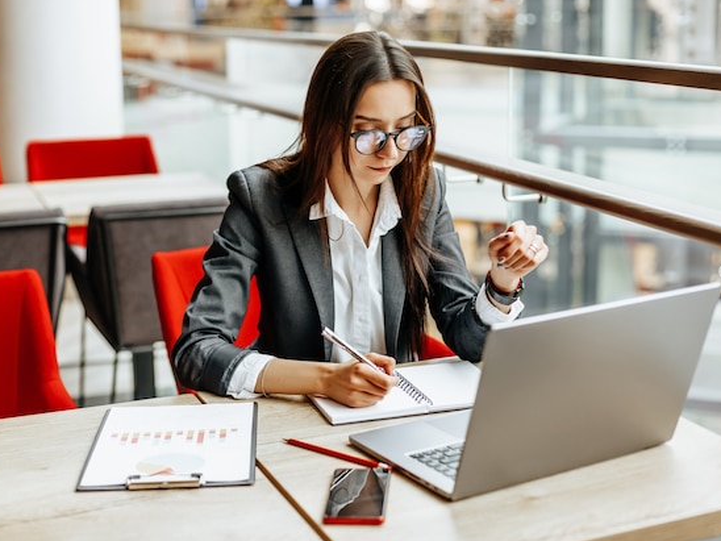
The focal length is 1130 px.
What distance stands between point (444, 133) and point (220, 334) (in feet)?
7.99

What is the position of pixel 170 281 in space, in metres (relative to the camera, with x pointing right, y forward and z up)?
(-0.44, 2.62, -0.02)

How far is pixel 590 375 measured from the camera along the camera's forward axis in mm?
1503

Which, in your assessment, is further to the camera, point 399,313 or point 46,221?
point 46,221

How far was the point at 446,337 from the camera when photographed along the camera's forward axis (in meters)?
2.29

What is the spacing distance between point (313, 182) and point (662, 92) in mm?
12177

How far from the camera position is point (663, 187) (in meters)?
13.6

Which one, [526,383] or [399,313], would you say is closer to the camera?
[526,383]

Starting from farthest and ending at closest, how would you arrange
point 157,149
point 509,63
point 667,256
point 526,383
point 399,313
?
point 667,256
point 157,149
point 509,63
point 399,313
point 526,383

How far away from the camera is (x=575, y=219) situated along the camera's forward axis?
13764 mm

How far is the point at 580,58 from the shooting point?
2772 millimetres

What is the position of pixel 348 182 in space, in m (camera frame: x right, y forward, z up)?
(-0.02, 2.26, 0.18)

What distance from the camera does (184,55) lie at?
29.9ft

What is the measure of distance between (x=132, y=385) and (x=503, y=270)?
9.07 feet

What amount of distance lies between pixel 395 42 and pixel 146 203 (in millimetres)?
1516

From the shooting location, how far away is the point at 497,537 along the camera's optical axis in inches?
55.6

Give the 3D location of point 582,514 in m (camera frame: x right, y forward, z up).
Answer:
(0.29, 1.48, -0.32)

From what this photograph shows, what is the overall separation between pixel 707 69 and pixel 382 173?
2.31 ft

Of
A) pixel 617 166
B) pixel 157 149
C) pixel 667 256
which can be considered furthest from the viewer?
pixel 667 256

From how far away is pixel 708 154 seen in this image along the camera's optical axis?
13.4 m

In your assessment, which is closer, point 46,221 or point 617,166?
point 46,221

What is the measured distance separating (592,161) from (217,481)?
12.7 m

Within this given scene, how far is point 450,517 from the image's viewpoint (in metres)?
1.47
